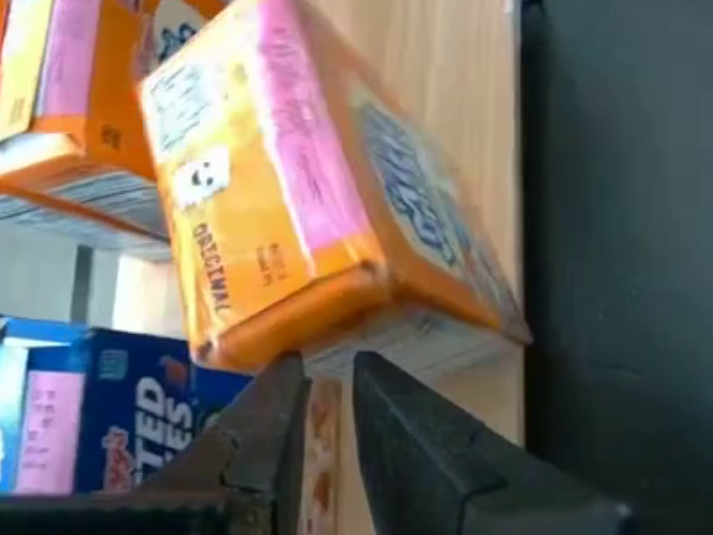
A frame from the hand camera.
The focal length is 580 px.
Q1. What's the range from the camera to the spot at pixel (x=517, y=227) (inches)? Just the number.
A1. 8.3

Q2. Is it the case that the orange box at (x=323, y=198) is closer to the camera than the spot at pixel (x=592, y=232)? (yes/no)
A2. yes

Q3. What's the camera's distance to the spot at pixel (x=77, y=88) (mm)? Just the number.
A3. 136

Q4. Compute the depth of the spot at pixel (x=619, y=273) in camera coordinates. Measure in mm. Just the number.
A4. 234

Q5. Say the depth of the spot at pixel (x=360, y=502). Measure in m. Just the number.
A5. 0.211

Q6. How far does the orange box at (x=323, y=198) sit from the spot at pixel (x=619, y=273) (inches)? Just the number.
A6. 6.7

